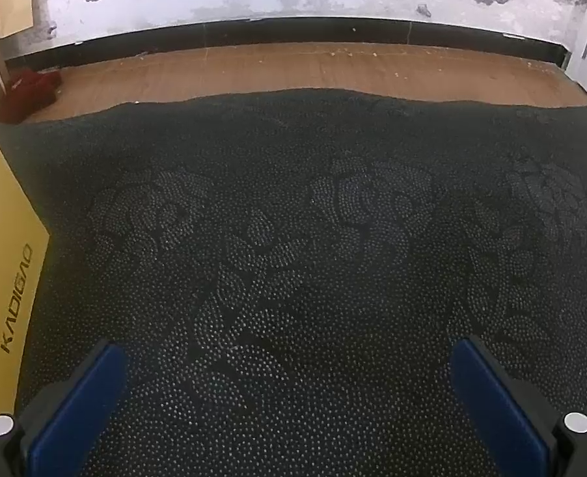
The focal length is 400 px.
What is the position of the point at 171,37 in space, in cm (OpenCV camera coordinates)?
(-46.6, -77.1, 134.1)

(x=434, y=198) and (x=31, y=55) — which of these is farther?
(x=31, y=55)

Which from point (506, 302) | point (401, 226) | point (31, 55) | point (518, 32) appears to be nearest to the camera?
point (506, 302)

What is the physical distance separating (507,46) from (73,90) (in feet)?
5.908

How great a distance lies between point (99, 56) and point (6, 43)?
45.9 centimetres

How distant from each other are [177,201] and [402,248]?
0.160 metres

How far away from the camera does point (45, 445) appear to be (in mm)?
63

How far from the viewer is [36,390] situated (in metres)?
0.185

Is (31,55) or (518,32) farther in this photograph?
(518,32)

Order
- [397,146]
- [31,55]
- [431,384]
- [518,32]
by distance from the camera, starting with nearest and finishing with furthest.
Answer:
[431,384] < [397,146] < [31,55] < [518,32]

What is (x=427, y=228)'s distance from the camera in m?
0.266

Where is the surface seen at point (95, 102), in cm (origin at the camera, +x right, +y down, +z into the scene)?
(-67.3, -46.0, 118.0)

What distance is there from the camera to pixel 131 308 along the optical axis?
224 millimetres

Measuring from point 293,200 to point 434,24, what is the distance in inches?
58.28

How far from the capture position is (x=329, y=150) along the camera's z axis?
0.314m

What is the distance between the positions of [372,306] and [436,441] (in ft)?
0.286

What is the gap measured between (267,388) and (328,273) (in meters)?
0.081

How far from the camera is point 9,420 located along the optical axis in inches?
2.52

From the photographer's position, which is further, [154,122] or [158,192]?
[154,122]

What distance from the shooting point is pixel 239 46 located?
1.394 metres

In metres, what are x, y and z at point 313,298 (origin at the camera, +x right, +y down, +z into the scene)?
(0.012, 0.035, 0.232)

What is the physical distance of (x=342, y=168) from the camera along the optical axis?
30.1 centimetres

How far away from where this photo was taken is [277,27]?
4.454 feet
